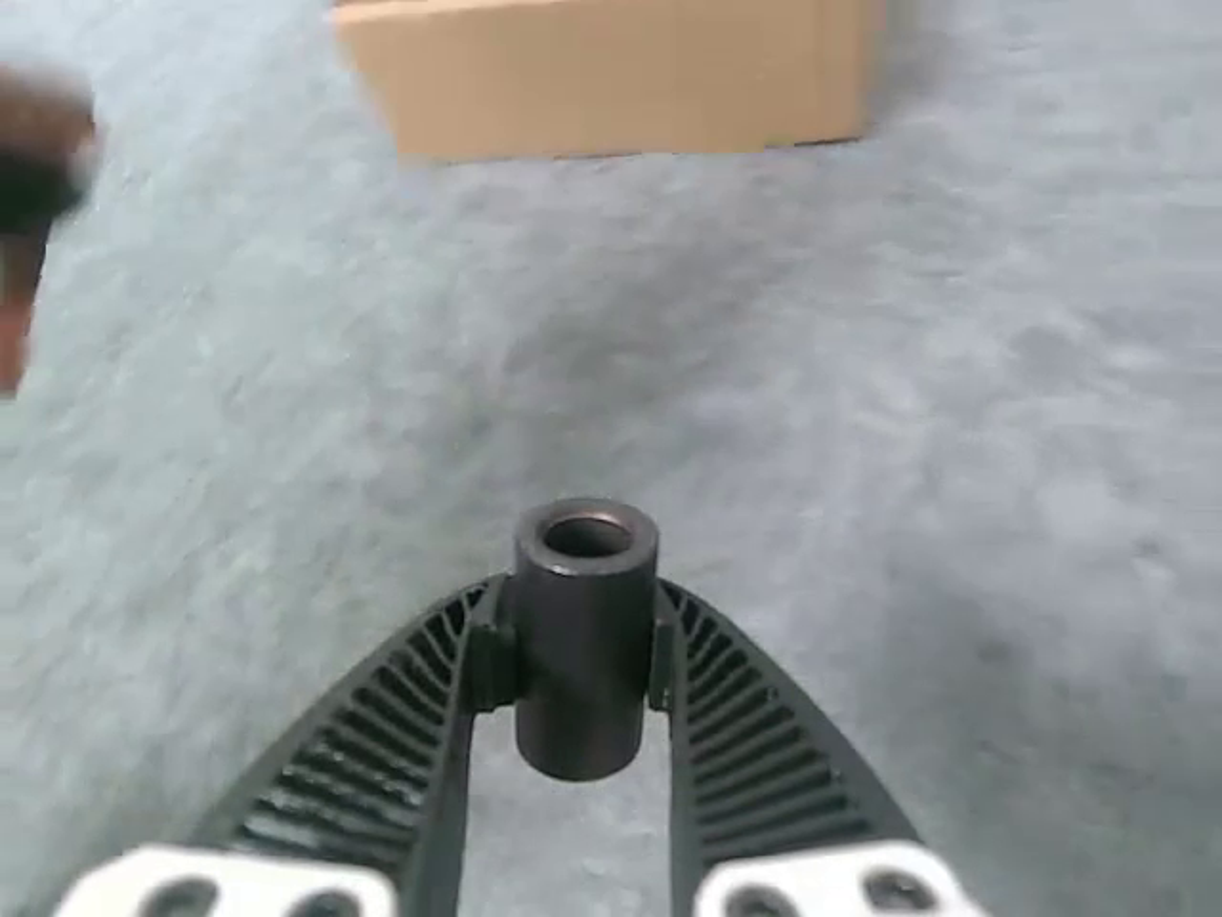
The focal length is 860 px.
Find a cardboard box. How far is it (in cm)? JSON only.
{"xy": [472, 77], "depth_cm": 31.3}
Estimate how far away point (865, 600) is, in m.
0.23
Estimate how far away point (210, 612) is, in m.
0.27
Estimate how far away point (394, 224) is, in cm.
34.0
